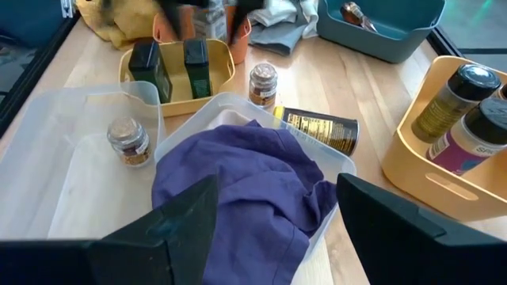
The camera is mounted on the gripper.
Determine whether the gripper is lined up with the yellow-lidded jar at (317, 127) to a tolerance of 3.5 centimetres. Write 1 for yes and 0 for no.
Answer:
0
Could you estimate how far the purple cloth at (238, 182) is from the fingertips of the gripper (cm)? Just the number.
Answer:
12.8
How much approach distance remains between the fingertips and the yellow-lidded jar at (317, 127) (cm)? Just the number.
Answer:
21.0
